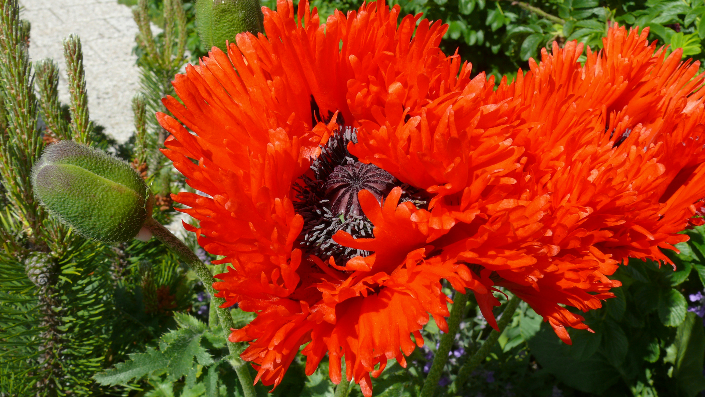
Give an estimate of the overall length of the green seed pod at pixel (x=91, y=191). (in cm) Format: JSON Answer: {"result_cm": 3.8}
Which has the larger depth value, the green seed pod at pixel (x=91, y=191) or the conifer branch at pixel (x=78, y=89)? Format: JSON Answer: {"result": "conifer branch"}
What would you say the width of the dark purple flower center at pixel (x=340, y=194) is (cm)? Format: JSON Answer: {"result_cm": 4.8}
